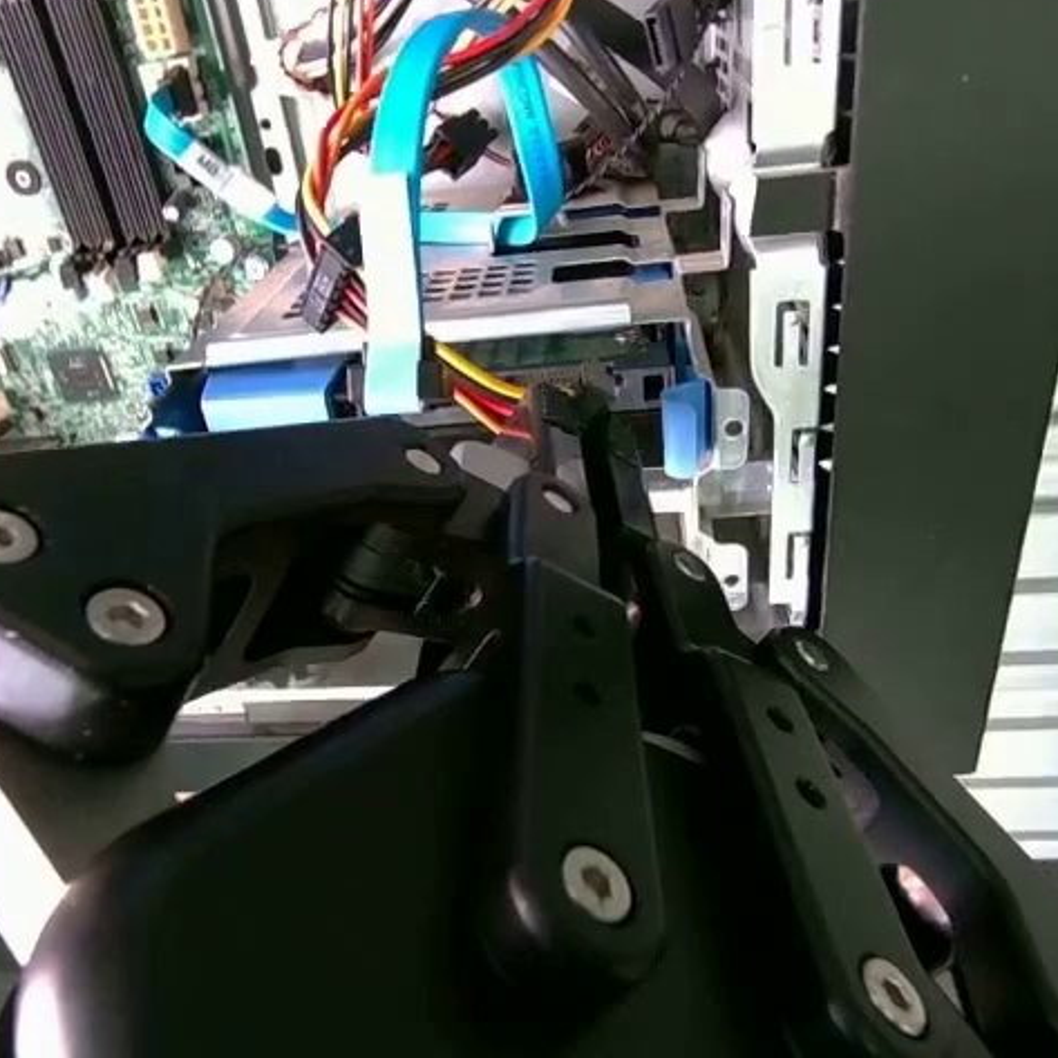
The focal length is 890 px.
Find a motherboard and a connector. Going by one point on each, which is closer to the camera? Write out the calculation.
Motherboard: pixel (1, 253), depth: about 31.1 cm
Connector: pixel (464, 139), depth: about 27.7 cm
Depths: 27.7 < 31.1
Closer: connector
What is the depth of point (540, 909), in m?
0.061
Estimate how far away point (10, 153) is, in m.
0.294
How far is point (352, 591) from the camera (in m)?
0.109
